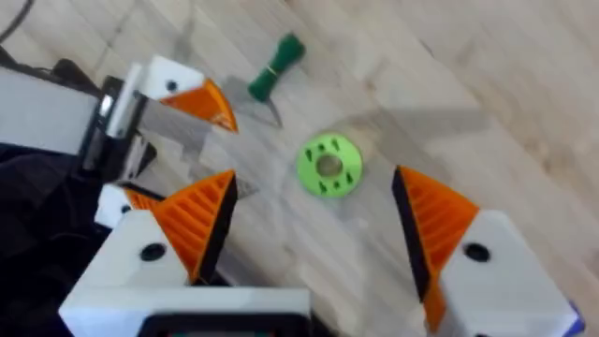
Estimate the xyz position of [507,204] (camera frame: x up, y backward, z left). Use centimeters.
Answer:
(-5.5, -46.0, -27.4)

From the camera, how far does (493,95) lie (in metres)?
0.443

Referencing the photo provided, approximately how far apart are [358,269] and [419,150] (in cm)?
19.4

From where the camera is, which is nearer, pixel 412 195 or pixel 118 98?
pixel 412 195

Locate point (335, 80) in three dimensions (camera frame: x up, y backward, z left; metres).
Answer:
(0.115, -0.470, -0.044)

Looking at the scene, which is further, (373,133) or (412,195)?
(373,133)

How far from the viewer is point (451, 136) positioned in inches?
18.04

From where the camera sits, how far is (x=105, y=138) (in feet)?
1.048

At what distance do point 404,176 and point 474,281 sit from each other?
69mm

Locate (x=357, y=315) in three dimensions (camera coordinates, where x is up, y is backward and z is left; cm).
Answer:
(-22.9, -51.8, -8.3)

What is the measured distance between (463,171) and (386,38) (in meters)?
0.207

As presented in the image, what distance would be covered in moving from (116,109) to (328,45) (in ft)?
0.918

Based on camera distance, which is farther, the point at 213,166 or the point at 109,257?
the point at 213,166

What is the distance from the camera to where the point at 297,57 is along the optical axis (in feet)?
1.519

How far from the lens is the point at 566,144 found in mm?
438

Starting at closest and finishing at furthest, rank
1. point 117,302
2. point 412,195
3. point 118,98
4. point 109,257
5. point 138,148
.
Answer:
point 117,302 < point 109,257 < point 412,195 < point 118,98 < point 138,148

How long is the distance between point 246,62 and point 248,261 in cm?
29.9

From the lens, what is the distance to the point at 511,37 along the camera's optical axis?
0.431 metres

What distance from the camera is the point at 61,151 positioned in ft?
0.982

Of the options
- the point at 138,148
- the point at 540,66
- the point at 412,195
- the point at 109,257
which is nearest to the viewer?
the point at 109,257

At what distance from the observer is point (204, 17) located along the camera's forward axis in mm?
484

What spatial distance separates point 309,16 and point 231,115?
0.214 m

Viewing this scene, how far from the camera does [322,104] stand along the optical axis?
0.478 m
